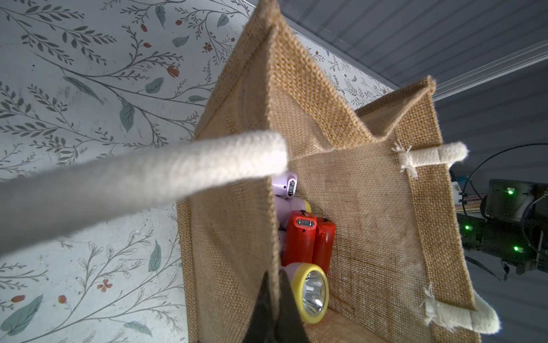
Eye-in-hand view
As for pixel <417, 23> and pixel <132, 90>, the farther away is pixel <417, 23>.
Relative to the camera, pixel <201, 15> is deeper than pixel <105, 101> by 8.1 cm.
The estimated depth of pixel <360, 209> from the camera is 23.7 cm.
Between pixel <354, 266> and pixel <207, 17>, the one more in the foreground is pixel <354, 266>.
